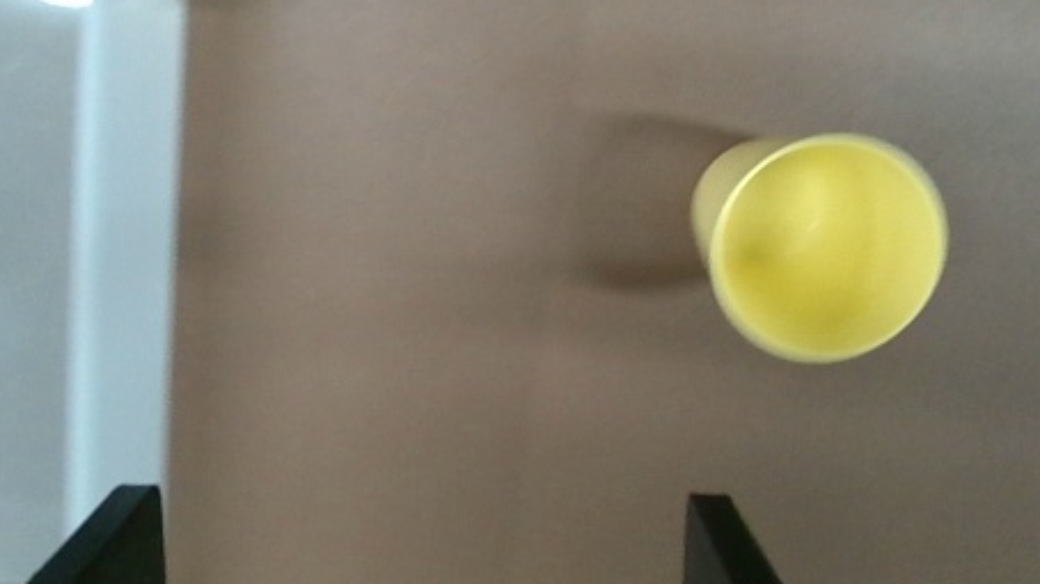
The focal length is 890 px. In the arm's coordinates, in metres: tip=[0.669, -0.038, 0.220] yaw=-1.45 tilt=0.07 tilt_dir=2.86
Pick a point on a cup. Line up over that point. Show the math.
Cup: at (818, 230)
Where the gripper would land: (471, 274)
Error right in the picture: about 0.146 m
Error up in the picture: about 0.019 m
Picture right, in the arm's axes = (cos(yaw), sin(yaw)) = (cos(-1.45), sin(-1.45)) = (0.121, -0.993)
Picture up, in the arm's axes = (-sin(yaw), cos(yaw)) = (0.993, 0.121)
Move = error right * picture right + error up * picture up = 0.146 * (0.121, -0.993) + 0.019 * (0.993, 0.121) = (0.037, -0.143) m
Goal = tip + move = (0.669, -0.038) + (0.037, -0.143) = (0.706, -0.181) m
Length of the move = sqrt(0.037^2 + (-0.143)^2) = 0.148 m
Lined up before the move (within 0.02 m)? 0.148 >= 0.02, so no
